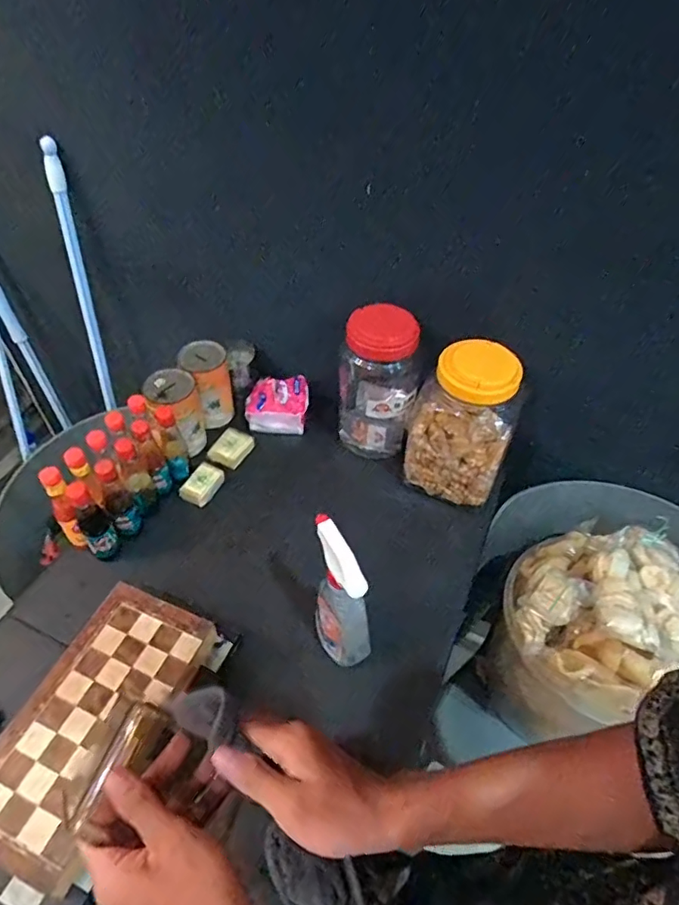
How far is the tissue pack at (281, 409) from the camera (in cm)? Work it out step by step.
Edge pixels: (245, 405), (309, 405)
Real size ~ 11.8 cm
Size in the image = 309 - 245 = 64 px
Focal length ~ 540 px
Depth = focal length * real size / size in the image = 540 * 11.8 / 64 = 99.6 cm
